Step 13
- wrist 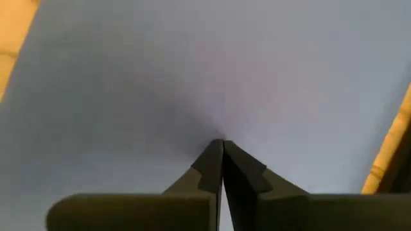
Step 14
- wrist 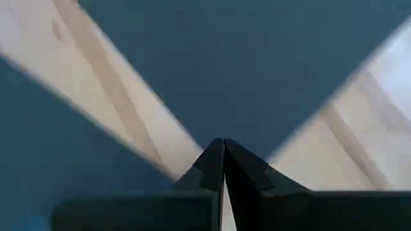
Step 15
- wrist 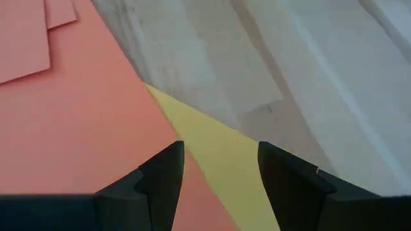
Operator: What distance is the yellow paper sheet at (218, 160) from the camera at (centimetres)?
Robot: 15.1 centimeters
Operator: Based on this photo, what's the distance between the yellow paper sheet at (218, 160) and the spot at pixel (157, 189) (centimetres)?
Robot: 9.2 centimeters
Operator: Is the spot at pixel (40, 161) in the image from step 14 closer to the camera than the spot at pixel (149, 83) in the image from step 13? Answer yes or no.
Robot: no
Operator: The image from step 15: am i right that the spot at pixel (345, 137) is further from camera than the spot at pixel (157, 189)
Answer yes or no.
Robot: yes
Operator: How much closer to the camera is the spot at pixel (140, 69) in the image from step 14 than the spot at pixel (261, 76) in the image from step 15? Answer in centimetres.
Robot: 2.8 centimeters
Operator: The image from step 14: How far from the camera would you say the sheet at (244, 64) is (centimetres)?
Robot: 15.2 centimeters
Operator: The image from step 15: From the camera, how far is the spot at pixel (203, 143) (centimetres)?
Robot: 15.5 centimeters
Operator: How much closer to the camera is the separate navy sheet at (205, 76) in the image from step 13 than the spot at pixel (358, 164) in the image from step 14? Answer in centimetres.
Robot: 4.0 centimeters
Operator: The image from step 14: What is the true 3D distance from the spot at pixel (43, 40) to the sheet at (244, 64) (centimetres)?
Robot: 14.3 centimeters
